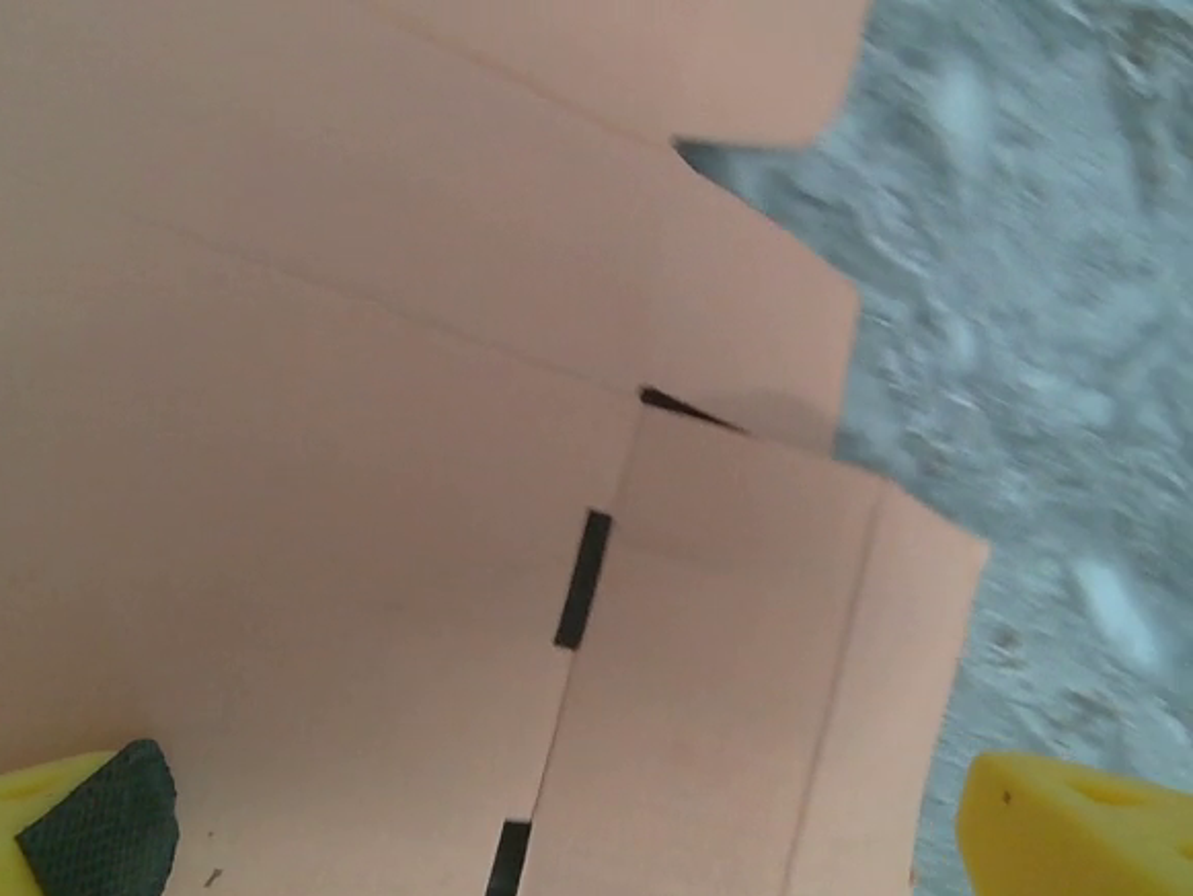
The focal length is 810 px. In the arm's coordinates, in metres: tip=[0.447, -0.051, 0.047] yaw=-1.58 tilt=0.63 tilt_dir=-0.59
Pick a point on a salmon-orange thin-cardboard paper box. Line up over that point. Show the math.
Salmon-orange thin-cardboard paper box: pixel (282, 309)
Where the gripper would land: (486, 744)
Error right in the image ≈ -0.030 m
Error up in the image ≈ 0.062 m
Image right, in the arm's axes = (cos(yaw), sin(yaw)) = (cos(-1.58), sin(-1.58)) = (-0.009, -1.000)
Image up, in the arm's axes = (-sin(yaw), cos(yaw)) = (1.000, -0.009)
Move = error right * image right + error up * image up = -0.030 * (-0.009, -1.000) + 0.062 * (1.000, -0.009) = (0.062, 0.029) m
Target = tip + move = (0.447, -0.051) + (0.062, 0.029) = (0.509, -0.022) m
Distance to move = sqrt(0.062^2 + 0.029^2) = 0.068 m
Already lined up (within 0.02 m)? 0.068 >= 0.02, so no
